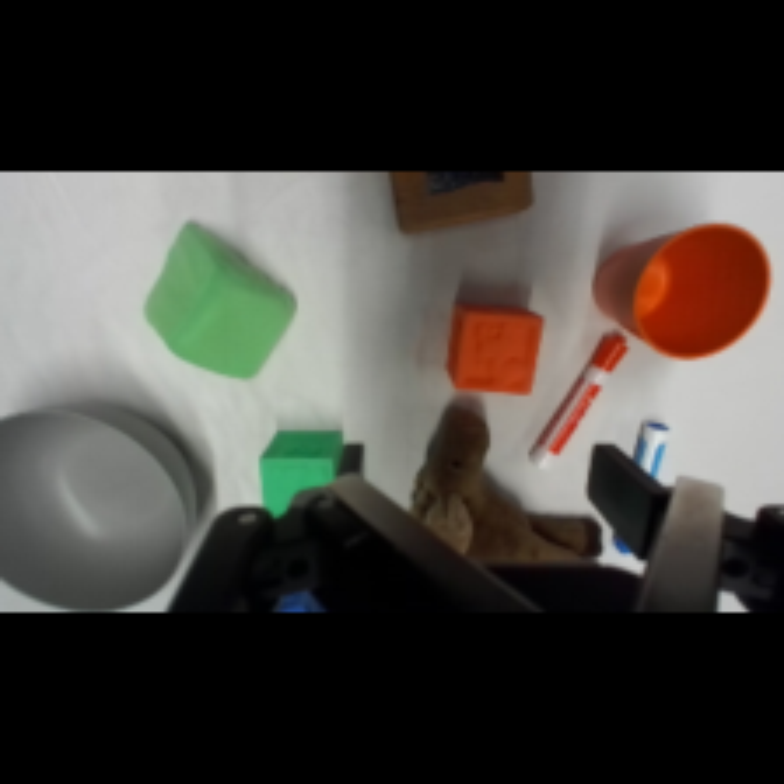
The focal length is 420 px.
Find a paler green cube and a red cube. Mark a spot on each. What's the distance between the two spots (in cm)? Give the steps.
Paler green cube: pixel (218, 302), depth ≈ 28.9 cm
Red cube: pixel (498, 344), depth ≈ 29.3 cm
Difference across the image ≈ 19.4 cm
Depth difference = 29.3 − 28.9 = 0.4 cm
Straight-line distance = √(difference across the image² + depth difference²) = √(19.4² + 0.4²) = 19.4 cm
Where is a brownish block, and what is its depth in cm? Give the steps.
Location: (460, 197)
Opposite edges: (397, 203), (530, 203)
Span in the image = 530 − 397 = 133 px
True span ≈ 8.7 cm
Distance = focal length × true span ÷ span in the image = 420 × 8.7 ÷ 133 = 27.5 cm
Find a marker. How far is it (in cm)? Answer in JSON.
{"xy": [579, 397], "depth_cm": 34.3}
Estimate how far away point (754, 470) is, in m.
0.374
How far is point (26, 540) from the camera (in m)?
0.360
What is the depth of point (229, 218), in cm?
31.8
